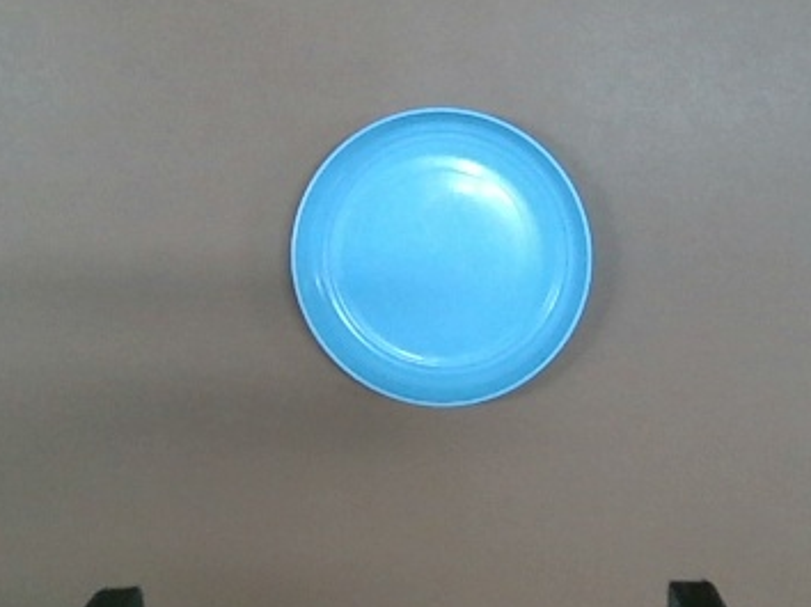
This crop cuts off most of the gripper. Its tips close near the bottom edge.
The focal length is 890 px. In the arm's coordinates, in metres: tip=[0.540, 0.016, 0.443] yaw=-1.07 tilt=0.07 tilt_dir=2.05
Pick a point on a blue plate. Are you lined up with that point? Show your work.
Blue plate: at (441, 246)
Spot straight below the gripper: (493, 288)
Gap right in the picture: about -0.035 m
Gap up in the picture: about 0.028 m
Picture right, in the arm's axes = (cos(yaw), sin(yaw)) = (cos(-1.07), sin(-1.07)) = (0.480, -0.877)
Picture up, in the arm's axes = (-sin(yaw), cos(yaw)) = (0.877, 0.480)
Move = gap right * picture right + gap up * picture up = -0.035 * (0.480, -0.877) + 0.028 * (0.877, 0.480) = (0.008, 0.044) m
Target = tip + move = (0.540, 0.016) + (0.008, 0.044) = (0.548, 0.060) m
Distance to move = sqrt(0.008^2 + 0.044^2) = 0.045 m
Lined up (within 0.02 m)? 0.045 >= 0.02, so no
